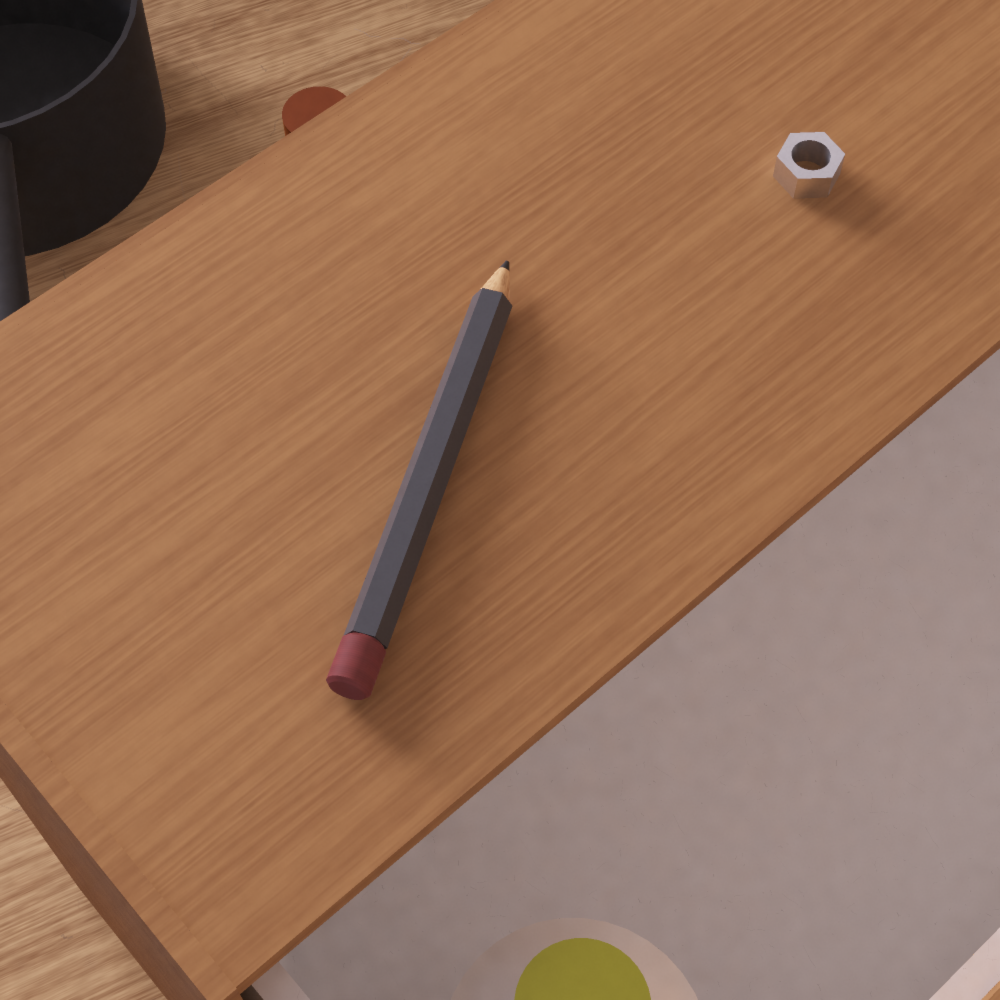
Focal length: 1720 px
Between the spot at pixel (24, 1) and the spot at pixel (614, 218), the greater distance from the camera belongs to the spot at pixel (24, 1).
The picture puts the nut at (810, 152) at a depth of 47 cm.
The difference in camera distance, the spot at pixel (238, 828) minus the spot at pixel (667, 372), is -6 cm.
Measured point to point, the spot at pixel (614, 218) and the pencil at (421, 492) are 10 cm apart.
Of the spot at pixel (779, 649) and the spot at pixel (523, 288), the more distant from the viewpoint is the spot at pixel (779, 649).
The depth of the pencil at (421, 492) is 41 cm.
